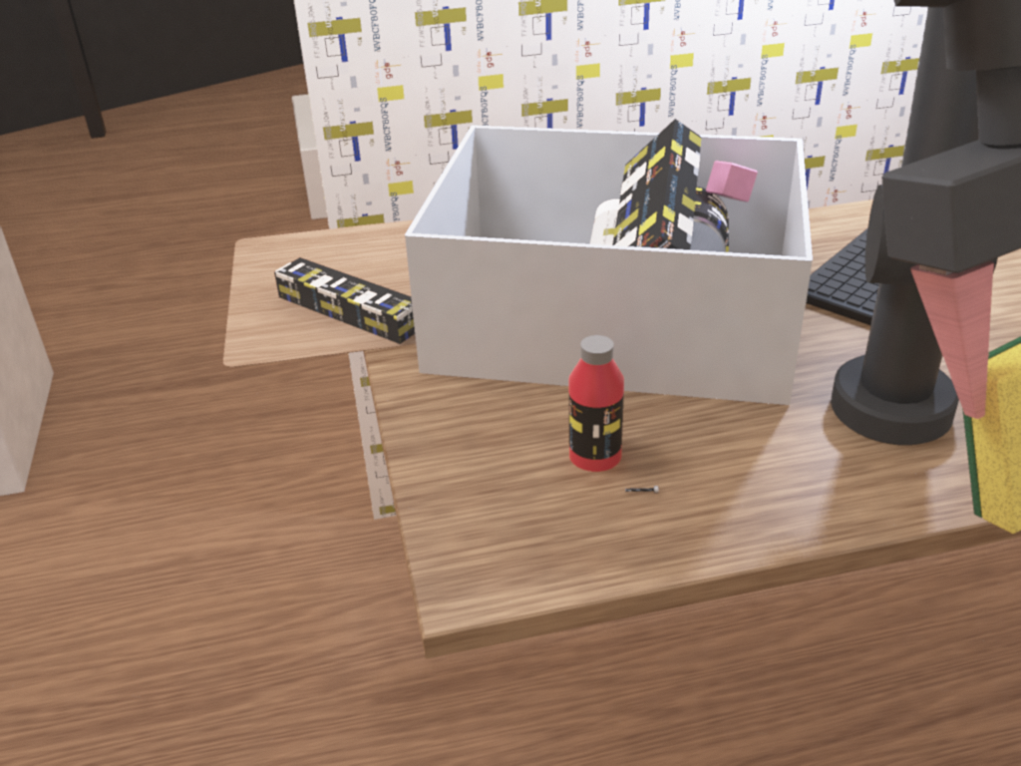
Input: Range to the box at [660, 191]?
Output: 104.2cm
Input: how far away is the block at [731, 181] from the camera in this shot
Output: 116.5cm
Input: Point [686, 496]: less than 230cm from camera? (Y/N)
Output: Y
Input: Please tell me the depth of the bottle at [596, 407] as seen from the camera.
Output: 93.4cm
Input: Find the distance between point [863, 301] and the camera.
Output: 118.6cm
